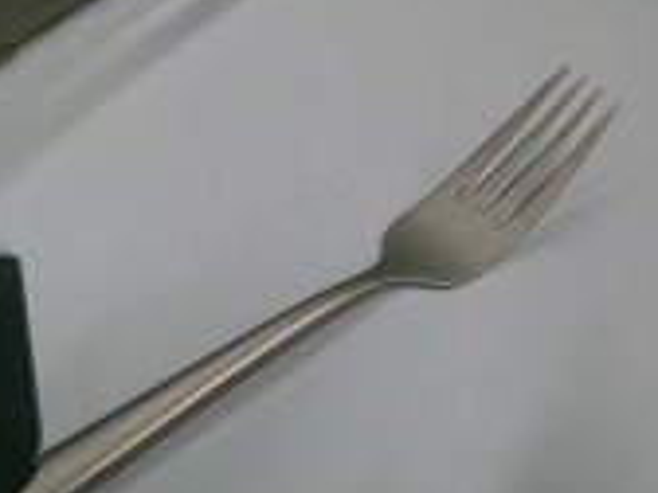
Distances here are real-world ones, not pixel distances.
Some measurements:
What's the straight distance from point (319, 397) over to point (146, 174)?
7.3 centimetres
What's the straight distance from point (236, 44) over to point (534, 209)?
9.6 centimetres
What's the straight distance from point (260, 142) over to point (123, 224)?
4.1 centimetres
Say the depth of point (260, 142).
21.5 centimetres
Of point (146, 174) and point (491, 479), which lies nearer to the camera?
point (491, 479)
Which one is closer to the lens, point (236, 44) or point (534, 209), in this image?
point (534, 209)
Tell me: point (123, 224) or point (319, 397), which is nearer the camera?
point (319, 397)
